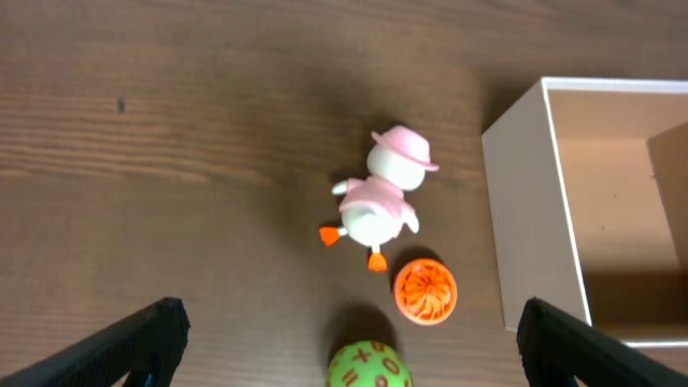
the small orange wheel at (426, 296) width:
52mm
